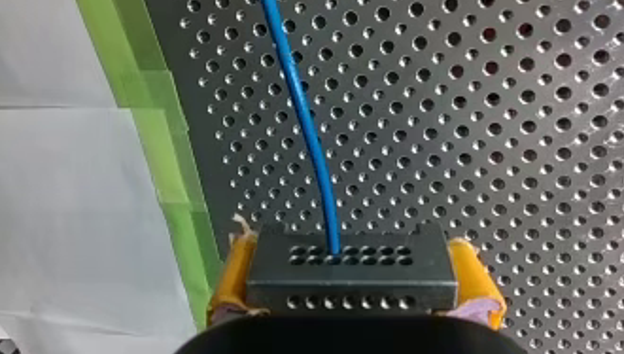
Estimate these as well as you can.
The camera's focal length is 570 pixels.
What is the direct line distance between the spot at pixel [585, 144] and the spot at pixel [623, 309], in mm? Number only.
135
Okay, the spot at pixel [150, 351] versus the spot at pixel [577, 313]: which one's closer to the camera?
spot at pixel [577, 313]
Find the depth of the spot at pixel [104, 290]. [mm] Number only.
551
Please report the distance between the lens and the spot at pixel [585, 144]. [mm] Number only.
344
